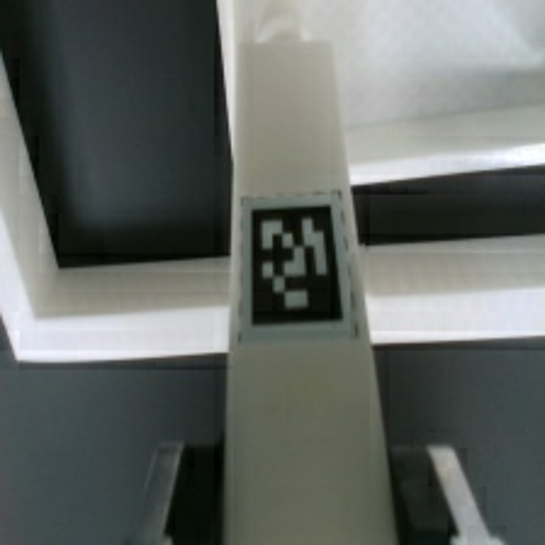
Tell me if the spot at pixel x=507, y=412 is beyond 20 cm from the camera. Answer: Yes
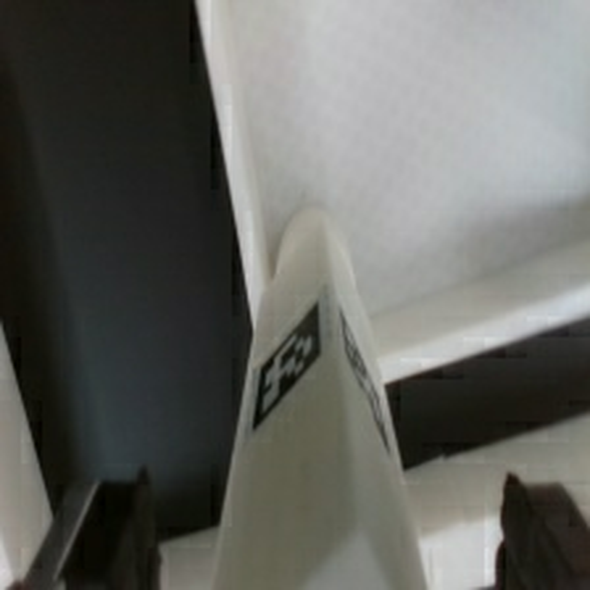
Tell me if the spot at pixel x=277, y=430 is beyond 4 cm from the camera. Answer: Yes
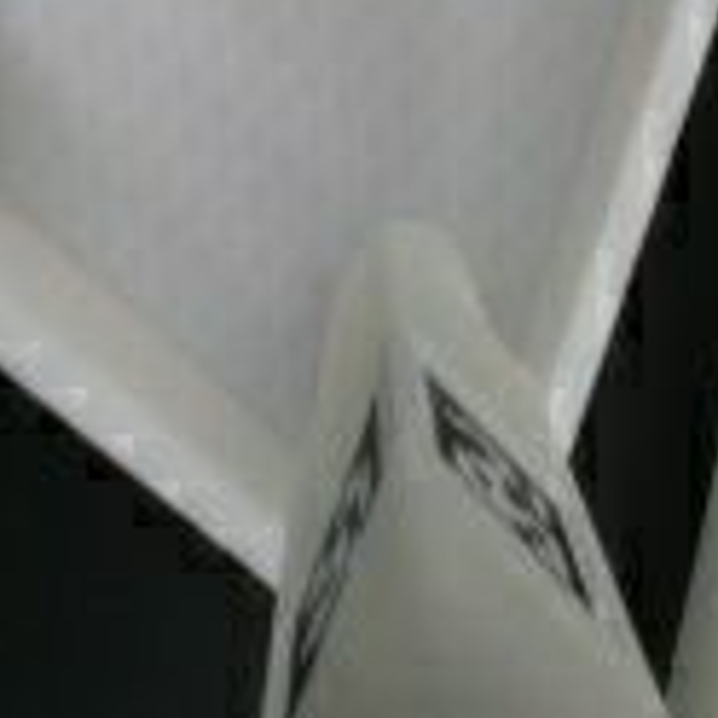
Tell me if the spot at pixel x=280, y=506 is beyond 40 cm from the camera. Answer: No
